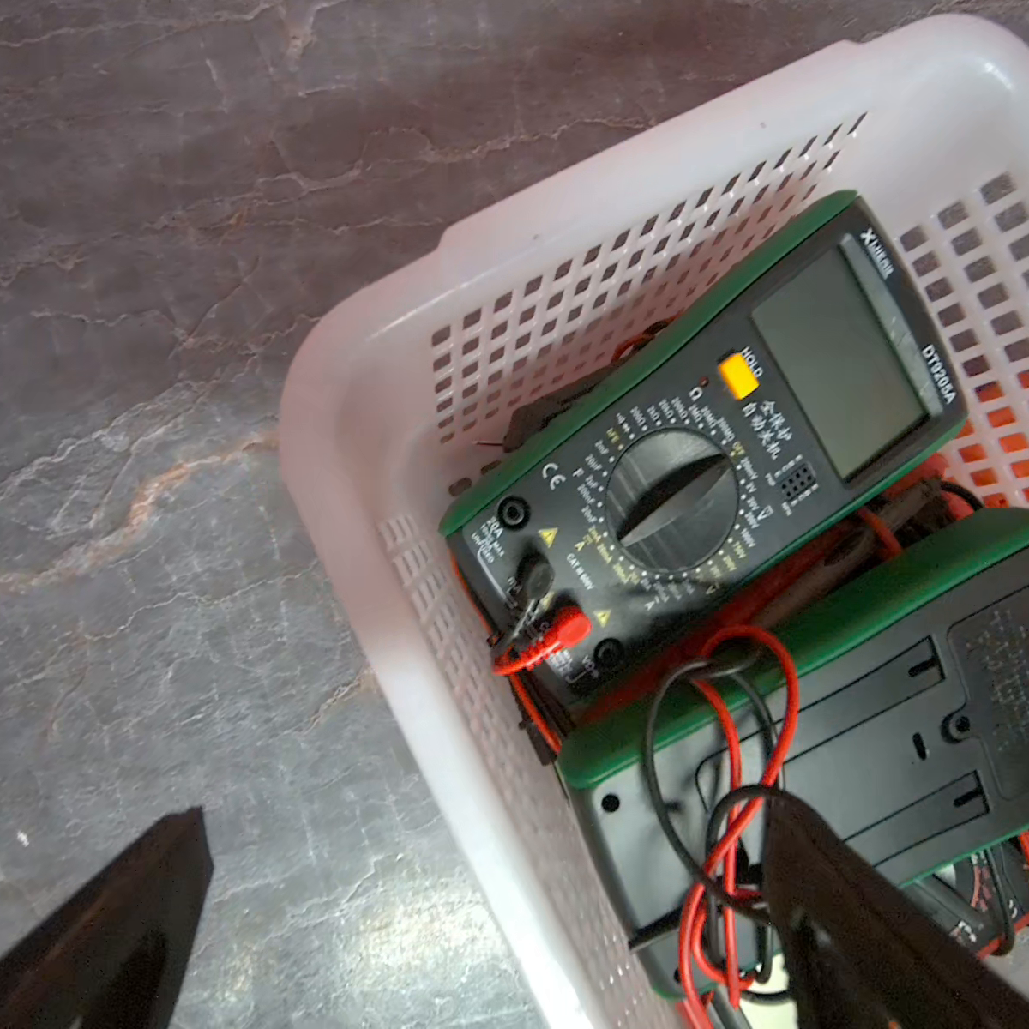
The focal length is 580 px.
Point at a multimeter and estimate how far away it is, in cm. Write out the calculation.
Location: (788, 398)
Edges: (485, 617), (917, 294)
Span in the image = √((917 − 485)² + (617 − 294)²) = 539 px
Actual span ≈ 16.8 cm
Distance from the camera = focal length × actual span ÷ span in the image = 580 × 16.8 ÷ 539 = 18.1 cm
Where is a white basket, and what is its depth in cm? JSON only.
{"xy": [925, 116], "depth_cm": 19.2}
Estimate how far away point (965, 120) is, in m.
0.191
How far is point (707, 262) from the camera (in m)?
0.221
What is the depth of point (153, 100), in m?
0.242
